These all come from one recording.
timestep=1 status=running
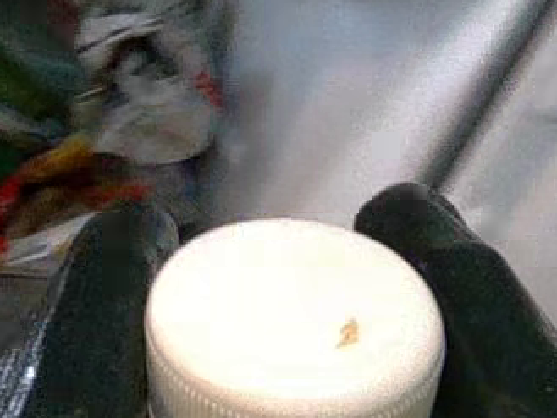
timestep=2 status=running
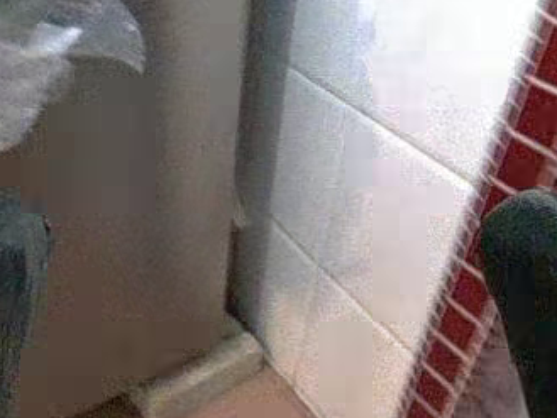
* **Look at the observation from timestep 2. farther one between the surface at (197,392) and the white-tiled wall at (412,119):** The surface at (197,392).
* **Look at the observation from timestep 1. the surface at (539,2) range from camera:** 10.8 inches.
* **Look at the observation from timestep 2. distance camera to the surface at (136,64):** 21.8 inches.
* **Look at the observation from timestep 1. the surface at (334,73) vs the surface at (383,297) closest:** The surface at (383,297).
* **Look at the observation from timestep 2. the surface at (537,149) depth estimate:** 22.3 inches.
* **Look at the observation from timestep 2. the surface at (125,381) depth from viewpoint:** 36.0 inches.
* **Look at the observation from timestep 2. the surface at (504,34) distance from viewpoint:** 22.3 inches.
